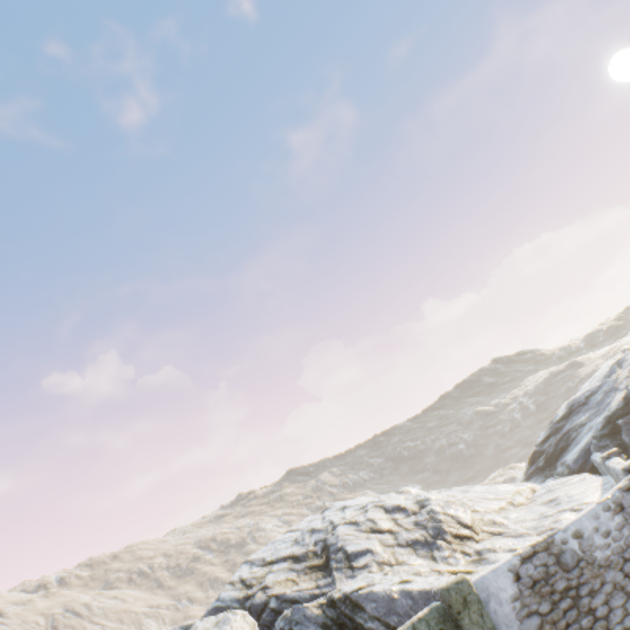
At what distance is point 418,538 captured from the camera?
18349 millimetres

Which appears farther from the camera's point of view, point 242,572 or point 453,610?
point 242,572

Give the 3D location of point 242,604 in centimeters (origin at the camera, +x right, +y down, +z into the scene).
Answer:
(-233, 948, 1726)

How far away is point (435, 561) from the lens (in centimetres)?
1680

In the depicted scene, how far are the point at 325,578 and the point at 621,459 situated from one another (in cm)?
1100

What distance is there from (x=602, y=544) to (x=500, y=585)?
2.69 metres

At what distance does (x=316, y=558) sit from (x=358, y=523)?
2.19 metres

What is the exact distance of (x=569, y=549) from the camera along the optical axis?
36.6ft

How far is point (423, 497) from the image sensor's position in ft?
71.6

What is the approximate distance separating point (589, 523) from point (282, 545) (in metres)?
13.9

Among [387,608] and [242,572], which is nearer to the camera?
[387,608]

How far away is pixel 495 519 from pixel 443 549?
10.0 feet

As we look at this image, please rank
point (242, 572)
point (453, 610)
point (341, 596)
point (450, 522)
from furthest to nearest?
point (242, 572) > point (450, 522) > point (341, 596) > point (453, 610)

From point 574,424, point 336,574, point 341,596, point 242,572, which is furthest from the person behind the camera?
point 574,424

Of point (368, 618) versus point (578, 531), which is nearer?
point (578, 531)

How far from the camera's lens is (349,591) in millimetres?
13322

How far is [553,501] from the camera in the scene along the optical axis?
772 inches

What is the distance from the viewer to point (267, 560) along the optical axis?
20928mm

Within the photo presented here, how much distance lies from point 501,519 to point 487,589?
920cm

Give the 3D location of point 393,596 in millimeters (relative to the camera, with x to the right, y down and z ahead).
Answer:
(1950, 6820, 12633)

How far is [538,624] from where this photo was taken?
34.0 ft

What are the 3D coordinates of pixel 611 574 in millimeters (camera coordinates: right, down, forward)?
(6447, 5576, 11020)

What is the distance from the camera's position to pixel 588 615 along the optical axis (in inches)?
416
